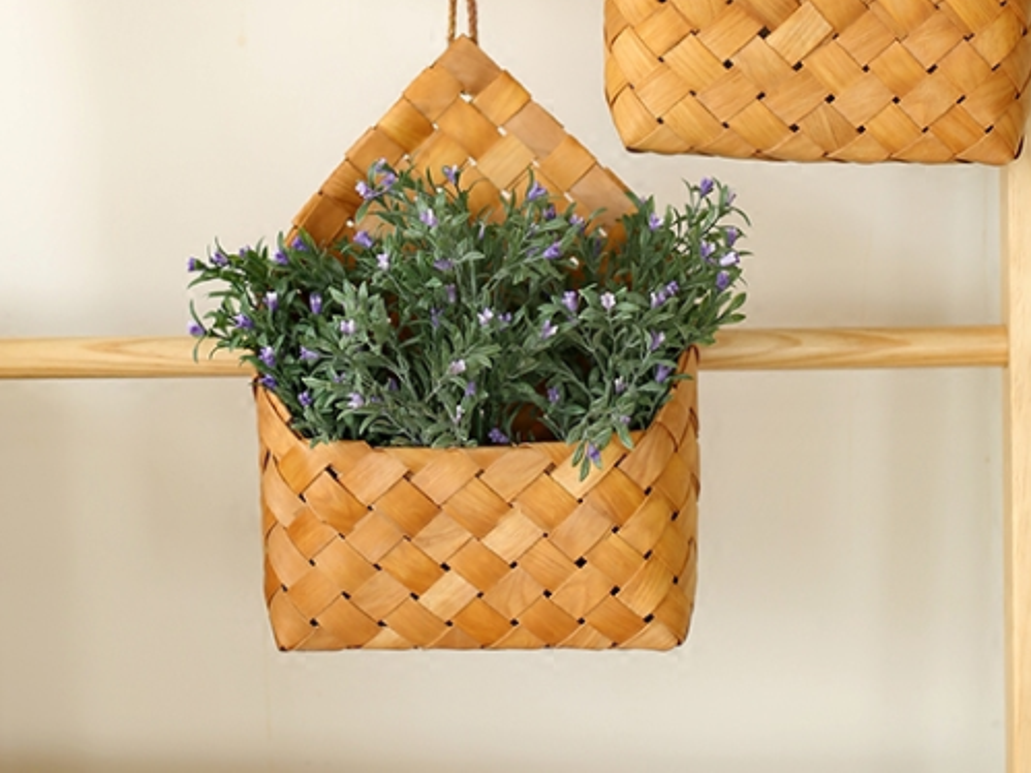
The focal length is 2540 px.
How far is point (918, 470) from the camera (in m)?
1.537
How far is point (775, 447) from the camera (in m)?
1.536
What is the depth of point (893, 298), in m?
1.522
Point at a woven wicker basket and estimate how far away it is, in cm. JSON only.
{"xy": [476, 501], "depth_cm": 132.5}
